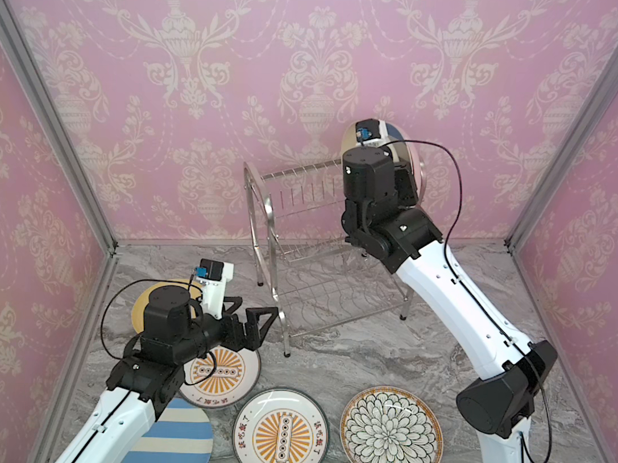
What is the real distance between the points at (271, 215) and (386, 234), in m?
0.263
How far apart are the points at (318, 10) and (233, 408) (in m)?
0.820
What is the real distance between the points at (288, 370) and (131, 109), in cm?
69.9
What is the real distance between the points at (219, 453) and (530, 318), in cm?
82.2
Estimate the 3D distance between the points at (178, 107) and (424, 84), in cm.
54.4
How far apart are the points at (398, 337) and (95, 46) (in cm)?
91.9
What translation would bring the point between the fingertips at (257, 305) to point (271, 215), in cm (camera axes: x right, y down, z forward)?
2.5, -16.3, -0.5
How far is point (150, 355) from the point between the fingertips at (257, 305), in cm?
22.3
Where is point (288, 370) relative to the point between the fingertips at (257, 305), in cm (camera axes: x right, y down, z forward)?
5.5, 16.3, 21.5
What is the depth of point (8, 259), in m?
0.842
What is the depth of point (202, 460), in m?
0.841
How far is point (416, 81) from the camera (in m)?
0.908
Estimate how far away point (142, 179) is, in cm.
111.1
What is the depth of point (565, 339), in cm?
105.5
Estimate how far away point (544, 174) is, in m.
1.084
